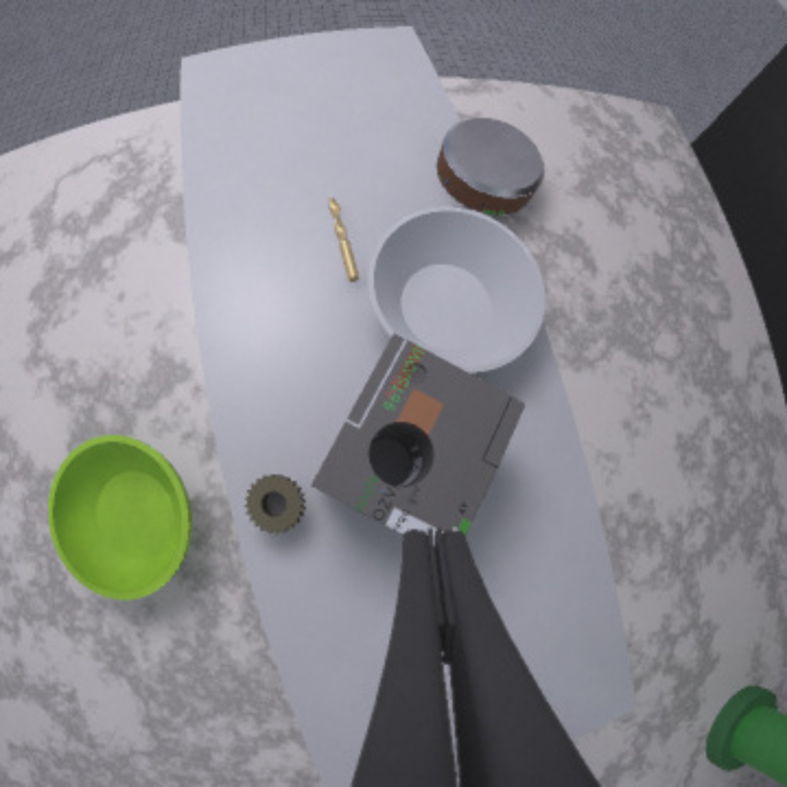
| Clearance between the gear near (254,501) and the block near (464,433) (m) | 0.009m |
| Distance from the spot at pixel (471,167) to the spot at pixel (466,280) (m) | 0.088m |
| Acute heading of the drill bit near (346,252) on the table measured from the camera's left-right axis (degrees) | 75° |
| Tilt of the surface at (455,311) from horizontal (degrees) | 0° |
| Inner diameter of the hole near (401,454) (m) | 0.032m |
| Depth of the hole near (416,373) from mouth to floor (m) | 0.004m |
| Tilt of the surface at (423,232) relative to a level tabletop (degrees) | 60° |
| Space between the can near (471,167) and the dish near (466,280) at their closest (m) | 0.029m |
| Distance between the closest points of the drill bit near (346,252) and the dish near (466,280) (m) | 0.023m |
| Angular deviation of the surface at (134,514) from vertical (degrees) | 90° |
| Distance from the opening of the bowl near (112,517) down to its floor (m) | 0.032m |
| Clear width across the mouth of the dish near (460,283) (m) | 0.111m |
